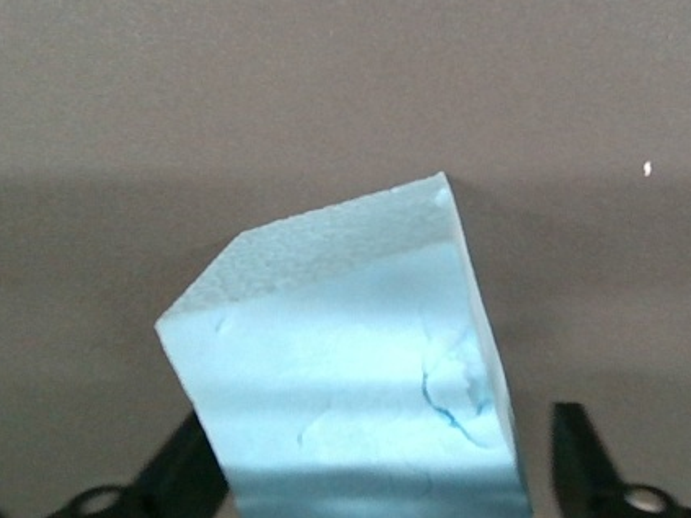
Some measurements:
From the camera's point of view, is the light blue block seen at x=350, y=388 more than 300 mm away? No
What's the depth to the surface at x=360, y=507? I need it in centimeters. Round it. 12 cm
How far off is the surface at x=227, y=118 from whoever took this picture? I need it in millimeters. 167 mm
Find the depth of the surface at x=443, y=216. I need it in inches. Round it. 5 in
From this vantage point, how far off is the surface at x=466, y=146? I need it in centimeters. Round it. 16 cm
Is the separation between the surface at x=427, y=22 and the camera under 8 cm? No
